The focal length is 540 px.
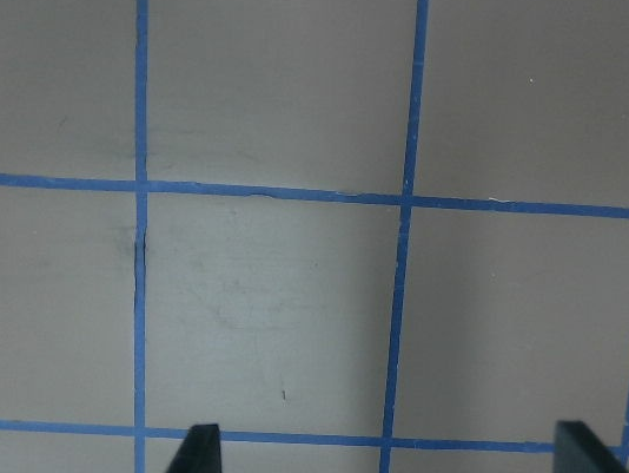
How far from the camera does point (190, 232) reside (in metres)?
0.51

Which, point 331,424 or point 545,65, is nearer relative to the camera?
point 545,65

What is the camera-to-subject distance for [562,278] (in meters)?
0.50

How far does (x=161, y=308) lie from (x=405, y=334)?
9.07 inches

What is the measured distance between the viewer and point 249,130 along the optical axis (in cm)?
48.9

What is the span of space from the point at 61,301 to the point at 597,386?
0.52m

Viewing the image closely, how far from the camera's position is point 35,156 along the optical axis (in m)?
0.50

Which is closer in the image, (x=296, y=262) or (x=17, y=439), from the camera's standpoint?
(x=296, y=262)

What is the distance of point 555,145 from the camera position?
1.587 ft

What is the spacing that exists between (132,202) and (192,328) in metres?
0.13

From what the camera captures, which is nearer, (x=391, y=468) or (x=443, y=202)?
(x=443, y=202)

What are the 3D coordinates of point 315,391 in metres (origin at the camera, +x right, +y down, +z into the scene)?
(0.001, 0.149, 0.527)

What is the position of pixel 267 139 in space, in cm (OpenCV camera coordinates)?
(-4.1, -8.6, 49.0)

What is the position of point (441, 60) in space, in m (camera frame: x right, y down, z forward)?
(0.112, -0.155, 0.475)

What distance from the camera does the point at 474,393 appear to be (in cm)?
52.3

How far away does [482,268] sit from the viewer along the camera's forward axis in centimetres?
50.4

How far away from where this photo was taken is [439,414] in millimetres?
528

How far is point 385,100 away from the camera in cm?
48.2

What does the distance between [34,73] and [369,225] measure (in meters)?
0.32

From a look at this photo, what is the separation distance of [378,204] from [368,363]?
0.503 feet

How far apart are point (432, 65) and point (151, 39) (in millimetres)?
246
